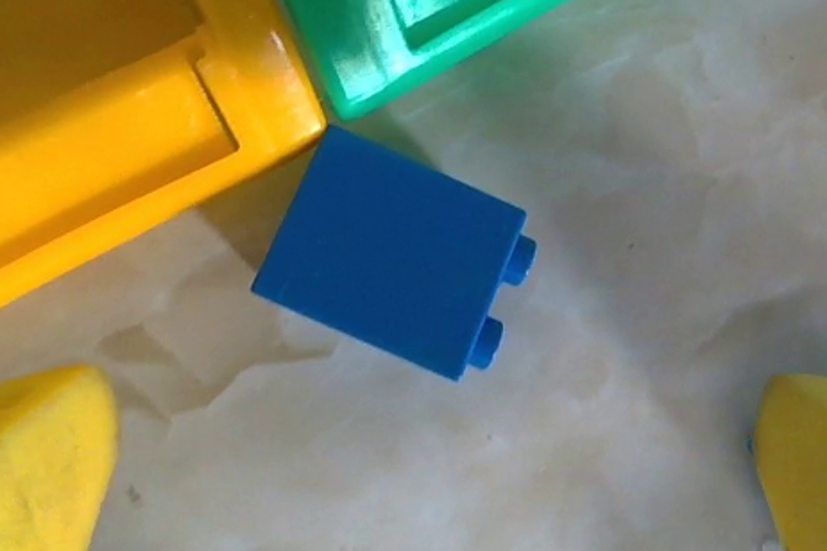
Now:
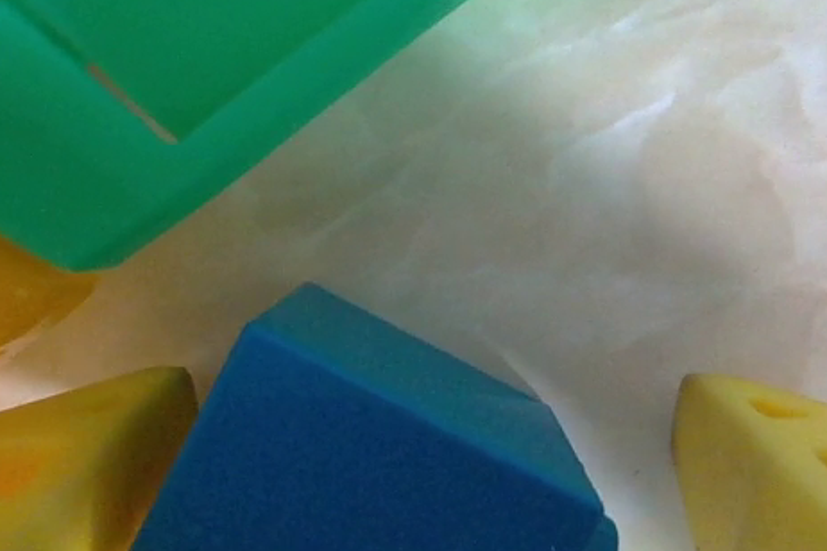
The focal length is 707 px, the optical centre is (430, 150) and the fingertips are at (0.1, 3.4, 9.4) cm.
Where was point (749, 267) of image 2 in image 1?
[670, 159]
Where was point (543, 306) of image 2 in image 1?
[549, 170]
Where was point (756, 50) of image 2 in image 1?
[679, 34]
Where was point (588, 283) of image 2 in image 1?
[576, 159]
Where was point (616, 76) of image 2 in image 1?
[598, 39]
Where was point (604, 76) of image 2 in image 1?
[590, 39]
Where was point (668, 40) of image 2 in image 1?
[629, 21]
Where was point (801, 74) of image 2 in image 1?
[703, 51]
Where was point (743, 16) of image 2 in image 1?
[674, 14]
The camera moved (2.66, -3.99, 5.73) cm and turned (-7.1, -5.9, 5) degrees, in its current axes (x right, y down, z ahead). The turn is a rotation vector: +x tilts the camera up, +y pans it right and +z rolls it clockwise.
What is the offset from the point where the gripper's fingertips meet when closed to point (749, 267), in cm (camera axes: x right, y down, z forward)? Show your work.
Same point in image 1: (670, 159)
Lens distortion: small
With the camera's turn undone = (670, 159) rotated by (7.1, 5.9, -5) degrees = (753, 44)
Disparity in y = 44 - 267 = -223 px
Pixels from centre = 44 - 150 = -106 px
Depth = (focal length * move down - pixels from centre * move ahead) / disparity = (707 * (-3.99) - (-106) * 5.73) / (-223) = (-2820.93 - (-607.38)) / (-223) = -2213.55 / (-223) = 9.9 cm
Right of the camera = (x - centre x) * depth / focal length = (749 - 430) * 9.9 / 707 = 4.5 cm
Down from the camera = (y - centre y) * depth / focal length = (267 - 150) * 9.9 / 707 = 1.6 cm
Offset = (right, down, depth) - fingertips = (4.5, 1.6, 9.9) - (0.1, 3.4, 9.4) = (4.4, -1.8, 0.5) cm
Between the fingers? maybe
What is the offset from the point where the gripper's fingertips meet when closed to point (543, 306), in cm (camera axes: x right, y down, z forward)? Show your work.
Same point in image 1: (549, 170)
Lens distortion: small
With the camera's turn undone = (549, 170) rotated by (7.1, 5.9, -5) degrees = (624, 68)
Disparity in y = 68 - 306 = -238 px
Pixels from centre = 68 - 150 = -82 px
Depth = (focal length * move down - pixels from centre * move ahead) / disparity = (707 * (-3.99) - (-82) * 5.73) / (-238) = (-2820.93 - (-469.86)) / (-238) = -2351.07 / (-238) = 9.9 cm
Right of the camera = (x - centre x) * depth / focal length = (543 - 430) * 9.9 / 707 = 1.6 cm
Down from the camera = (y - centre y) * depth / focal length = (306 - 150) * 9.9 / 707 = 2.2 cm
Offset = (right, down, depth) - fingertips = (1.6, 2.2, 9.9) - (0.1, 3.4, 9.4) = (1.5, -1.2, 0.5) cm
Between the fingers? maybe
